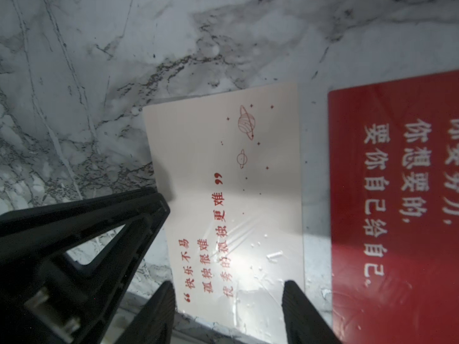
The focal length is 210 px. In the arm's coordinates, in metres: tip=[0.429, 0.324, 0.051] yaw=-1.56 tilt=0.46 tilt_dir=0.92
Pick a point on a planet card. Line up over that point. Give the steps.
Planet card: at (224, 140)
Going straight down, the gripper lands at: (254, 252)
Error right in the image: about -0.019 m
Error up in the image: about 0.063 m
Image right, in the arm's axes = (cos(yaw), sin(yaw)) = (cos(-1.56), sin(-1.56)) = (0.011, -1.000)
Image up, in the arm's axes = (-sin(yaw), cos(yaw)) = (1.000, 0.011)
Move = error right * image right + error up * image up = -0.019 * (0.011, -1.000) + 0.063 * (1.000, 0.011) = (0.063, 0.020) m
Target = tip + move = (0.429, 0.324) + (0.063, 0.020) = (0.492, 0.344) m
Length of the move = sqrt(0.063^2 + 0.020^2) = 0.066 m
Already lined up (within 0.02 m)? 0.066 >= 0.02, so no
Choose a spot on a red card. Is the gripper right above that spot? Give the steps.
Red card: at (437, 140)
Going straight down, the gripper lands at: (254, 252)
Error right in the image: about 0.078 m
Error up in the image: about 0.065 m
Image right, in the arm's axes = (cos(yaw), sin(yaw)) = (cos(-1.56), sin(-1.56)) = (0.011, -1.000)
Image up, in the arm's axes = (-sin(yaw), cos(yaw)) = (1.000, 0.011)
Move = error right * image right + error up * image up = 0.078 * (0.011, -1.000) + 0.065 * (1.000, 0.011) = (0.066, -0.077) m
Target = tip + move = (0.429, 0.324) + (0.066, -0.077) = (0.495, 0.247) m
Length of the move = sqrt(0.066^2 + (-0.077)^2) = 0.101 m
Lined up (within 0.02 m)? 0.101 >= 0.02, so no
